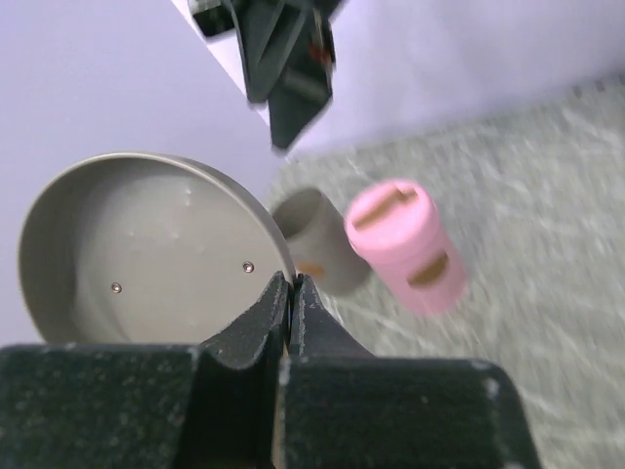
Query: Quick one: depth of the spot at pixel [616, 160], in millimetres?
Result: The spot at pixel [616, 160] sits about 508 mm away.
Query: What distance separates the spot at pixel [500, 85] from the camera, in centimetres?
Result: Somewhere near 68.8 cm.
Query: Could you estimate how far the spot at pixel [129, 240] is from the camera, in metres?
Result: I'd say 0.163 m.
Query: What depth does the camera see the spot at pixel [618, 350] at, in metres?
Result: Looks like 0.385 m.
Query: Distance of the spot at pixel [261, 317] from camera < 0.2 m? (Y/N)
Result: Y
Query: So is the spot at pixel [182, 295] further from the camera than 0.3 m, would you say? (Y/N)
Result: N
